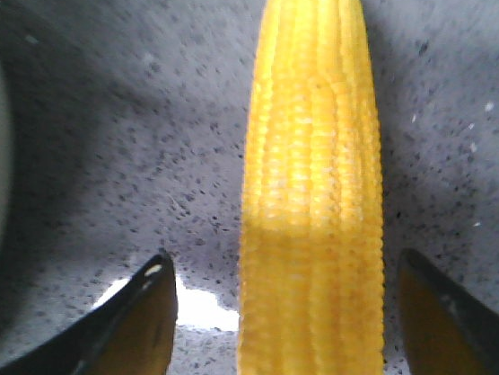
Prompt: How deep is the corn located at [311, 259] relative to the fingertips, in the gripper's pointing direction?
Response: Approximately 1.7 centimeters.

